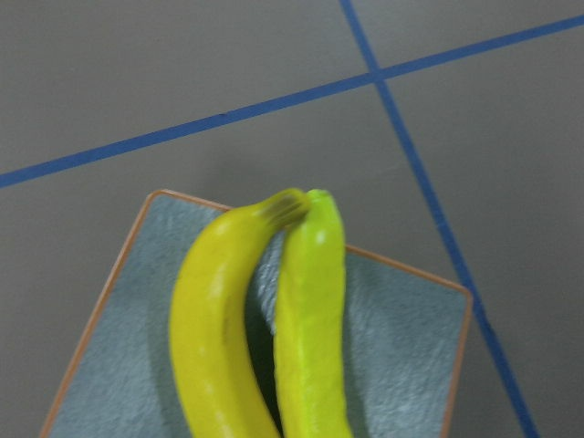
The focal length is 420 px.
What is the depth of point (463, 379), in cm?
31.3
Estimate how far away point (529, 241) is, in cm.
34.3
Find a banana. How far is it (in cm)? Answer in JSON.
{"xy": [311, 280], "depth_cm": 23.2}
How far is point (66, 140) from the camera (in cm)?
32.7
